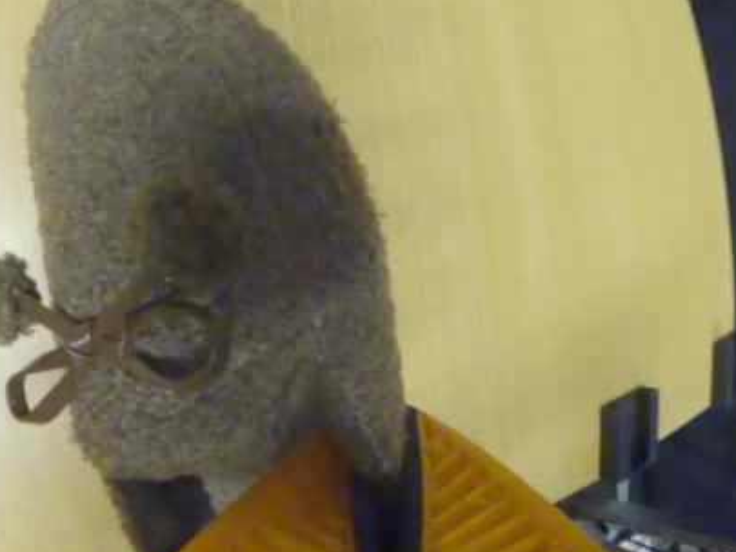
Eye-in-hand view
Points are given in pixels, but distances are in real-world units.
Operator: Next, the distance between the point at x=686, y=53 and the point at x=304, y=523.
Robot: 568 mm
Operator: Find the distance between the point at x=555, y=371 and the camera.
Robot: 377 mm
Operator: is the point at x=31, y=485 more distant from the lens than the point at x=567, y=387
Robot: No
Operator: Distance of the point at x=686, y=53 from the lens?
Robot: 473 mm
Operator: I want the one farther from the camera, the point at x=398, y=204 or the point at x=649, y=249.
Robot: The point at x=649, y=249
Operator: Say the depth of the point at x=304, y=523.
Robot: 99 mm
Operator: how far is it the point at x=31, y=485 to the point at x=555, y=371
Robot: 316 mm
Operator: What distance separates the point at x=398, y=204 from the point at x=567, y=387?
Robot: 190 mm
